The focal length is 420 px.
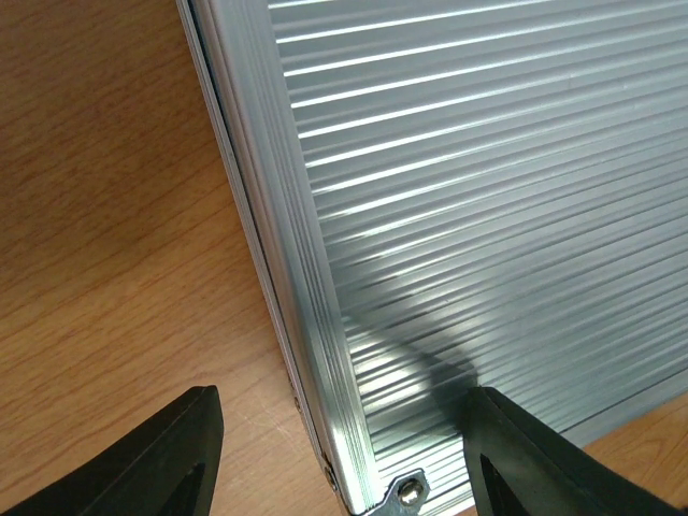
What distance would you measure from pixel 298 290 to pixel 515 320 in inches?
1.94

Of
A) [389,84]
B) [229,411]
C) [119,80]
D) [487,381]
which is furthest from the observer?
[229,411]

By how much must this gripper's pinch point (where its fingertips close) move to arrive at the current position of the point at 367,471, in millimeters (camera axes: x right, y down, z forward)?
(5, 9, -10)

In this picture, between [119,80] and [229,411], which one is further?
[229,411]

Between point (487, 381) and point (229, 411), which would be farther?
point (229, 411)

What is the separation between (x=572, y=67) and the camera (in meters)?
0.084

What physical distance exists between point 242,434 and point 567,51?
14.5 cm

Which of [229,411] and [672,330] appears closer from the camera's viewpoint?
[672,330]

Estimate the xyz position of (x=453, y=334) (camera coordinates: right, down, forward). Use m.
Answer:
(0.023, 0.015, 0.085)

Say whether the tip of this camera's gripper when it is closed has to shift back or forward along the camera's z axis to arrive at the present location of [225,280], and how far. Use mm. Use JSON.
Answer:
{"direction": "forward", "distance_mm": 38}

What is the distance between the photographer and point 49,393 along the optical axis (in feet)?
0.405

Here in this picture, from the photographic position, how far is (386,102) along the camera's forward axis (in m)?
0.072

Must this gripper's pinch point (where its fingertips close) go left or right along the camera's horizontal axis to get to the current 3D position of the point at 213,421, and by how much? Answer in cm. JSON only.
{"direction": "left", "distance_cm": 2.8}

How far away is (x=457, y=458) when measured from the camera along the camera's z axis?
9.4 centimetres

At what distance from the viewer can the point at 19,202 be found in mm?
111

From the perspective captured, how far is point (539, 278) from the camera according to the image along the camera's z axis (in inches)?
3.58

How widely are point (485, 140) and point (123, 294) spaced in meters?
0.107

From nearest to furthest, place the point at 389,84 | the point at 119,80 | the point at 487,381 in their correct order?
1. the point at 389,84
2. the point at 487,381
3. the point at 119,80

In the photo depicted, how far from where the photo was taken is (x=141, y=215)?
0.121m

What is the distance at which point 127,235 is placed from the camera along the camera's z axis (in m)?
0.121

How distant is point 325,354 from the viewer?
7.6 centimetres

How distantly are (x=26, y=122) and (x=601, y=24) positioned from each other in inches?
5.38

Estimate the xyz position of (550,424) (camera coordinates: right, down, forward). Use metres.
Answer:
(0.052, 0.040, 0.102)

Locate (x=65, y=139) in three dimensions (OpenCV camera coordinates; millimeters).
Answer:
(-73, -32, 111)

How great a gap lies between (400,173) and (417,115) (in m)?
0.011

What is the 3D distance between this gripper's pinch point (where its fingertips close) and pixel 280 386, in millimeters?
58

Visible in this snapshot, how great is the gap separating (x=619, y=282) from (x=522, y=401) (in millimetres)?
37
